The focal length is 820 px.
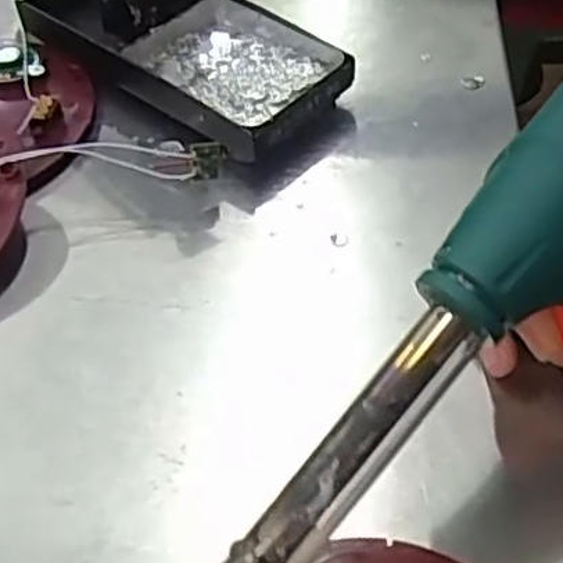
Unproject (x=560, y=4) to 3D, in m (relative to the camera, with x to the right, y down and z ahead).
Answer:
(0.341, -0.336, 0.949)

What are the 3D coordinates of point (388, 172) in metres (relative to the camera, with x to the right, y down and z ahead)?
(0.049, -0.050, 0.373)

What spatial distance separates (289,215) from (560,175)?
0.16 meters

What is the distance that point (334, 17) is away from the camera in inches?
17.94

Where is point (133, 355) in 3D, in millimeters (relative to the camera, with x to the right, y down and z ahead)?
(-54, 26, 317)

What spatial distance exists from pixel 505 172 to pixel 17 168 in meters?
0.21

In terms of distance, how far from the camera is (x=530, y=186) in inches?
8.51

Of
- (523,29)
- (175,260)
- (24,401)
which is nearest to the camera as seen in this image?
(24,401)

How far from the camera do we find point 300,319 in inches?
12.81

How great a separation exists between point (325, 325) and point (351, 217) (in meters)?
0.06

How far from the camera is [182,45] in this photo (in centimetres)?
41.9

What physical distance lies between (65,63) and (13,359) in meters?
0.17

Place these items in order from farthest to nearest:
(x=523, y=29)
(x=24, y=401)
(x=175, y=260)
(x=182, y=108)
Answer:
1. (x=523, y=29)
2. (x=182, y=108)
3. (x=175, y=260)
4. (x=24, y=401)

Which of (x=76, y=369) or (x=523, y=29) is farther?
(x=523, y=29)

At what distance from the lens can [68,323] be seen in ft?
1.08

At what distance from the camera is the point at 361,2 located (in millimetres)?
465

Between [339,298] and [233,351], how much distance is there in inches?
1.84

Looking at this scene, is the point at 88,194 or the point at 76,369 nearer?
the point at 76,369

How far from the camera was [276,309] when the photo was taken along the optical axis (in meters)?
0.33

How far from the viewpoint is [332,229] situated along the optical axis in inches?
13.81

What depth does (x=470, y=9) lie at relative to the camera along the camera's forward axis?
0.46 meters

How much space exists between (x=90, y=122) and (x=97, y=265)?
0.09 m

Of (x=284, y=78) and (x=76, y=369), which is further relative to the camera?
(x=284, y=78)
